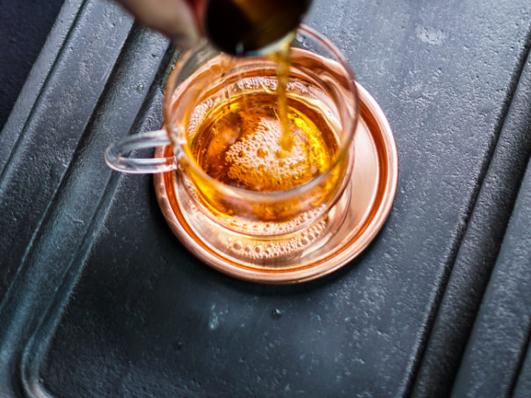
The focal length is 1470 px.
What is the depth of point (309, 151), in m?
0.696
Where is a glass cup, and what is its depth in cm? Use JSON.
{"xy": [256, 138], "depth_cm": 69.8}
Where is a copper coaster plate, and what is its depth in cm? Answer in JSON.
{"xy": [325, 251], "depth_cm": 67.4}
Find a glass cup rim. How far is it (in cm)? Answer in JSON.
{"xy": [255, 192], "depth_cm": 62.0}
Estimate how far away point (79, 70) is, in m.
0.706
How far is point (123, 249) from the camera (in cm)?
67.9
